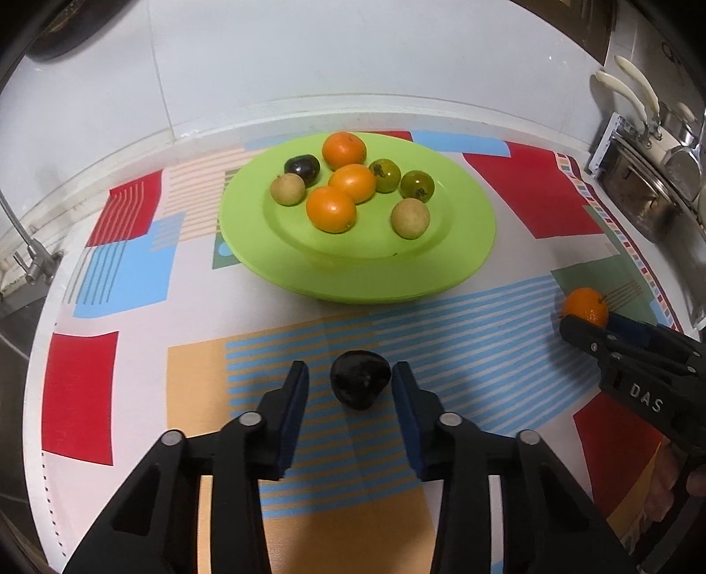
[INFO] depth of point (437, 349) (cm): 14.7
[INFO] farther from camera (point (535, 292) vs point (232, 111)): point (232, 111)
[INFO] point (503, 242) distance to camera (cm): 20.1
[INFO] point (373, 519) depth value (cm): 9.7
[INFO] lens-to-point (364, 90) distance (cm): 24.0
